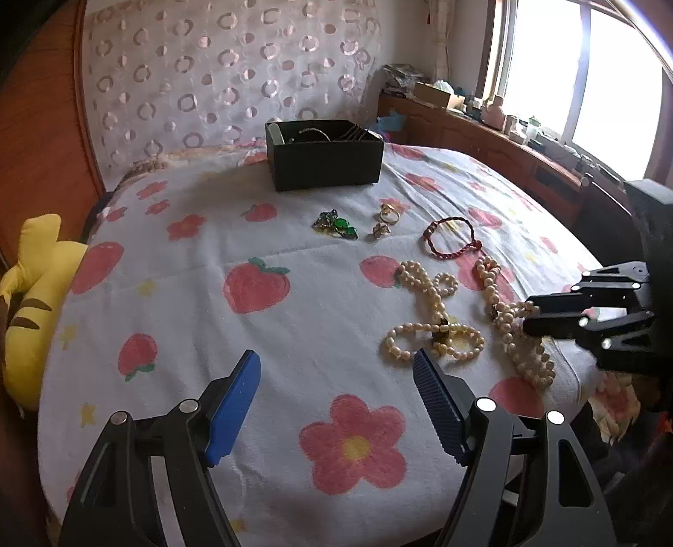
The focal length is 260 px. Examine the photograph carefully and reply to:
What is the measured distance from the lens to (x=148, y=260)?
19.3cm

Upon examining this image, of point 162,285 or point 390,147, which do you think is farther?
point 390,147

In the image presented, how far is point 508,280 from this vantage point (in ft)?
0.675

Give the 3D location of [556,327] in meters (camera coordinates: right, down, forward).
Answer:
(0.155, 0.035, 0.133)

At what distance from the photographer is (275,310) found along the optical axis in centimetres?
16.7

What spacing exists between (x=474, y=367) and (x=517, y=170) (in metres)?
1.451

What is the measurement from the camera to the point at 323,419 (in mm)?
119

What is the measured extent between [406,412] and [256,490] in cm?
8.7

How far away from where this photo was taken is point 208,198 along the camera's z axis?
0.271 metres

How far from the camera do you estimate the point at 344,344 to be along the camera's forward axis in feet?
0.500

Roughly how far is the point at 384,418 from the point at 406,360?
0.039 metres

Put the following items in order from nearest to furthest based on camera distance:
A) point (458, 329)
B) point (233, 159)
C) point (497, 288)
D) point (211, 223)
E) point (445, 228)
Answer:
point (458, 329)
point (497, 288)
point (211, 223)
point (445, 228)
point (233, 159)

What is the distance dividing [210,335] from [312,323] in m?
0.066

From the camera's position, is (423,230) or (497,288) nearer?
(497,288)

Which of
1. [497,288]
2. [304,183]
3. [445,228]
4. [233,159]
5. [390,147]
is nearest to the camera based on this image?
[497,288]

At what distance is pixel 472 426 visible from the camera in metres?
0.064

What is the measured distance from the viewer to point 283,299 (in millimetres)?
174

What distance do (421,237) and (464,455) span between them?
20.7 centimetres

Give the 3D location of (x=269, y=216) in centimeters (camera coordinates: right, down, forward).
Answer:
(-6.4, -5.5, 24.5)

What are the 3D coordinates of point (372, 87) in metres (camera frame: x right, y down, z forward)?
(0.311, -1.624, 1.855)

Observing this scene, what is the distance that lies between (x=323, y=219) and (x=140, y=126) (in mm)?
2067

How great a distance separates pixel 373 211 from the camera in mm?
264

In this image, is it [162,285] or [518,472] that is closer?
[518,472]
